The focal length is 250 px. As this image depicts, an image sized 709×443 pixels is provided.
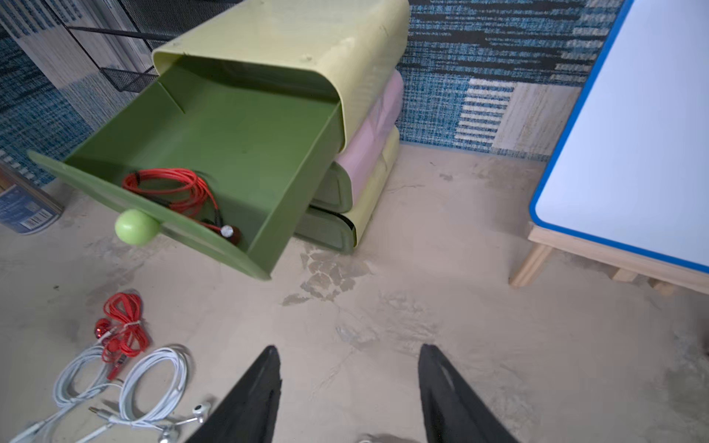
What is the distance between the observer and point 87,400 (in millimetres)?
267

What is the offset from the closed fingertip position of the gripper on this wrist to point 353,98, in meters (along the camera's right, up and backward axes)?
(0.002, 0.148, -0.119)

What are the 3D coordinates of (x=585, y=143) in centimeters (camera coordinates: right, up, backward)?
(20.4, 6.2, -21.6)

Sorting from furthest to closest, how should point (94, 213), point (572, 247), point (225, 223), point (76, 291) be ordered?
point (94, 213)
point (76, 291)
point (572, 247)
point (225, 223)

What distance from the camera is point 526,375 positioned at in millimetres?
251

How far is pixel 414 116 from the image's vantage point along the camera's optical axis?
49.2cm

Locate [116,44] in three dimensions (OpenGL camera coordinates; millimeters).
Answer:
(-538, 374, -568)

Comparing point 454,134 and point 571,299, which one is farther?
point 454,134

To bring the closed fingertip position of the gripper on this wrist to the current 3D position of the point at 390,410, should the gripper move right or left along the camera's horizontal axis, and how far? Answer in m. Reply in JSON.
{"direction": "right", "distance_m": 0.039}

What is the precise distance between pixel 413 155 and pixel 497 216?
0.588 feet

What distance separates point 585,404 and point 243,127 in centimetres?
42.5

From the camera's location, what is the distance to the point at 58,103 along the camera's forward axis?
532 millimetres

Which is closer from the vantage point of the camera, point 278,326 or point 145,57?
point 278,326

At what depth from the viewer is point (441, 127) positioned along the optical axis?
487 mm

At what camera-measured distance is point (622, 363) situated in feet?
0.825

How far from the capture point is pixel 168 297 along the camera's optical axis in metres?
0.333

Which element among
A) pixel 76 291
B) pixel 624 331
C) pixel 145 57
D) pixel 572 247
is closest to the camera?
pixel 572 247

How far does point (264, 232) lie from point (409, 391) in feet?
0.707

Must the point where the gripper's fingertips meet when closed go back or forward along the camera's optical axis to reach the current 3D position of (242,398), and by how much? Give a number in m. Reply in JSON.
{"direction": "back", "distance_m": 0.027}

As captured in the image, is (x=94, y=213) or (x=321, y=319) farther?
(x=94, y=213)

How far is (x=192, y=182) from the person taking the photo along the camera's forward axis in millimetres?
230

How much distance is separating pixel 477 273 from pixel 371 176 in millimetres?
180

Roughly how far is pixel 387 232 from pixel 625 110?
10.14 inches

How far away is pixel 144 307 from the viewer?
326mm

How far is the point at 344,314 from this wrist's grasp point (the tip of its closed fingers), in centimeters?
21.4

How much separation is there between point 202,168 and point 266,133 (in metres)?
0.071

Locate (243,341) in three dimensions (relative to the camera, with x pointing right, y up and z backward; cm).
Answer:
(-12.5, -13.3, -29.1)
